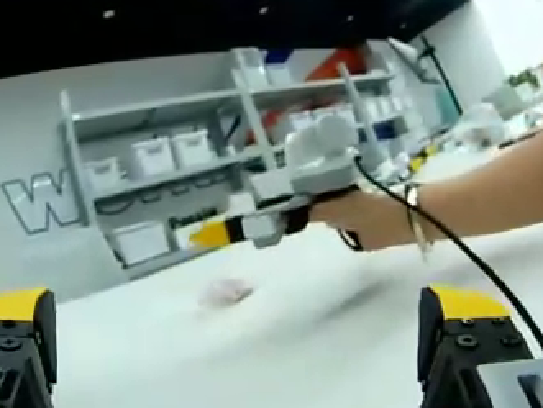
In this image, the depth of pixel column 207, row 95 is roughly 279 cm.
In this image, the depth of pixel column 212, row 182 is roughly 332 cm.
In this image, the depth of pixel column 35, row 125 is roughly 240 cm.
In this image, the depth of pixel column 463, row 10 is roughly 428 cm.
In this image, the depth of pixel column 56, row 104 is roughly 255 cm.
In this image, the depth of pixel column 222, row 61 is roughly 379 cm.
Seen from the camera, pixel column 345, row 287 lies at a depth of 41 cm.
